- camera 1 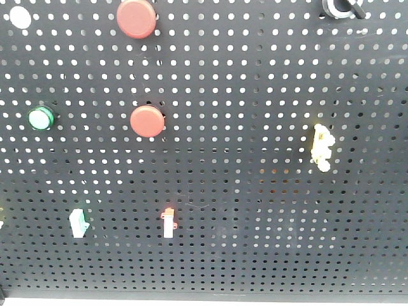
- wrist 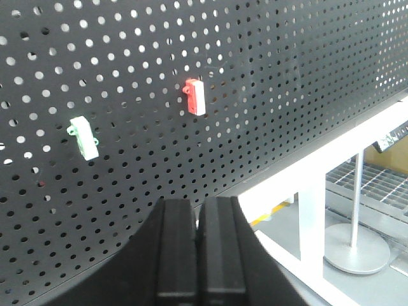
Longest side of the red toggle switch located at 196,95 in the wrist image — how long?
4.0 centimeters

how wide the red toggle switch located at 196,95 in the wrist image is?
2.0 centimeters

